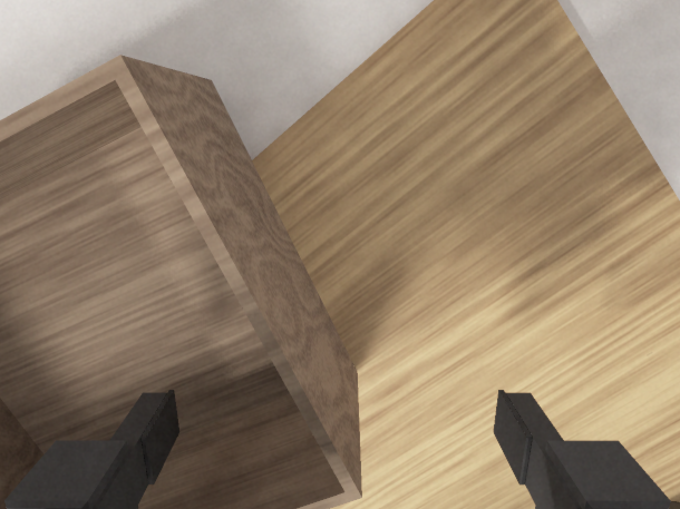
**Question:** What's the camera depth reading for the bin at (152, 301) in millimetres?
**Answer:** approx. 156 mm

**Question:** Is the spot at (36, 88) in excess of 90 mm from the lens? (Y/N)
**Answer:** Y

**Question:** Find the distance between the spot at (333, 345) and the camera. (in millimetres)
**Answer:** approx. 147 mm

